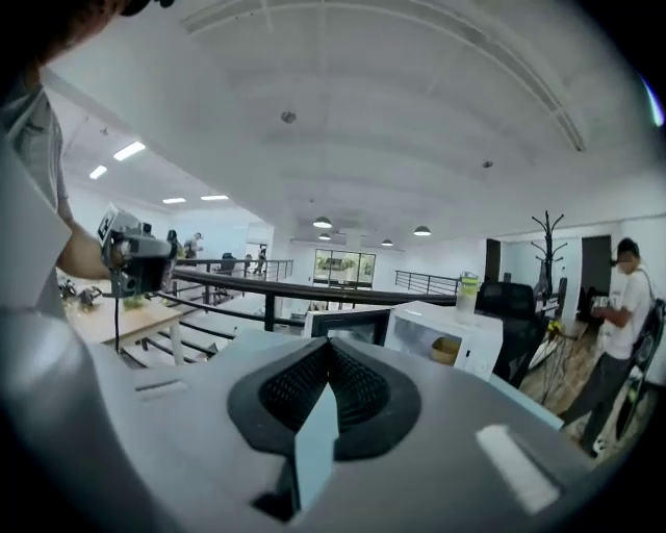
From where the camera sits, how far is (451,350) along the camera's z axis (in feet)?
1.858

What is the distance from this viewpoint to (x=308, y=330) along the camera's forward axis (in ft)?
1.640

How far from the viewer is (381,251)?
8356 millimetres

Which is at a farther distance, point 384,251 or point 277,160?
point 384,251

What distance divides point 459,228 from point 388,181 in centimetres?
283.2

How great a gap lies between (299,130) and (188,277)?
3.196 m

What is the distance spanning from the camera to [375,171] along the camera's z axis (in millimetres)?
3815

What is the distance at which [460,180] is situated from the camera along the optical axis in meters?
3.363

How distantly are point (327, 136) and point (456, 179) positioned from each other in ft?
11.852

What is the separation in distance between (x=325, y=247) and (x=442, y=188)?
19.252 feet

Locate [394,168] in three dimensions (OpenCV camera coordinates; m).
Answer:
(1.692, -2.400, 3.569)

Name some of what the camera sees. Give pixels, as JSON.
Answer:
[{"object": "coat stand", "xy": [546, 240]}, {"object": "white ceiling", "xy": [364, 105]}]

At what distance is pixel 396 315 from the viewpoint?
653mm

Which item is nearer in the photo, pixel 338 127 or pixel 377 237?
pixel 338 127

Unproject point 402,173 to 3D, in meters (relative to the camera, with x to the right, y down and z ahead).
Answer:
(1.960, -2.361, 3.717)

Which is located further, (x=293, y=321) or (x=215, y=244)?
(x=215, y=244)

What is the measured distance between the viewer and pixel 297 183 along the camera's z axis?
15.379ft

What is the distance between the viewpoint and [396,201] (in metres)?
5.311
